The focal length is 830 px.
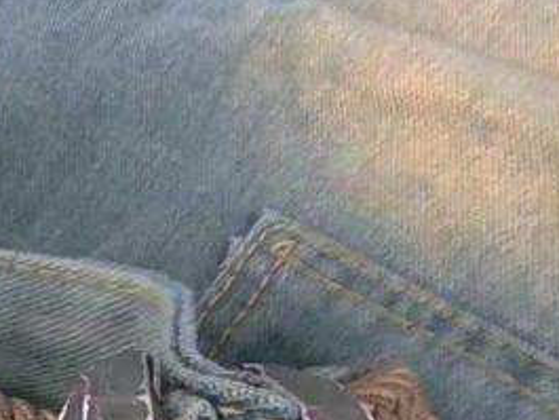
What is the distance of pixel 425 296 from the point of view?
0.14 meters

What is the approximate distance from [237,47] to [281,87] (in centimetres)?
1.5

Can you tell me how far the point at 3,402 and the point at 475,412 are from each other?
7.0 cm

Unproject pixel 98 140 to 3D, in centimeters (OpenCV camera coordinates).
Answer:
(-3.7, -1.4, 16.7)

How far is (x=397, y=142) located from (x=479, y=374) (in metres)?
0.05

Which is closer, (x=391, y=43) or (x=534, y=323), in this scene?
(x=534, y=323)

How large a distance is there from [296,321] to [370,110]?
0.05m

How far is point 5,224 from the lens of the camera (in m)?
0.16

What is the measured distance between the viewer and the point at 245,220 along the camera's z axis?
15.1cm

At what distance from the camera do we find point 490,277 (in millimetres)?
140

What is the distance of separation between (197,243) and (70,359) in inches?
1.65

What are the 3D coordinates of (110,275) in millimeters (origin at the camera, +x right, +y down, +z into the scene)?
(-24, 9, 115)

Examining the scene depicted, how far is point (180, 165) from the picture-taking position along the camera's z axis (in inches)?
6.33

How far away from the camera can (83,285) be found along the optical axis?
115 mm

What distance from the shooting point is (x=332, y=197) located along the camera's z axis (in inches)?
6.03

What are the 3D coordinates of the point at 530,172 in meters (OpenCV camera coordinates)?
(0.043, -0.006, 0.155)

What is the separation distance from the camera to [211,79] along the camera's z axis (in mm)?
174

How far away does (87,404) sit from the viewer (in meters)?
0.08
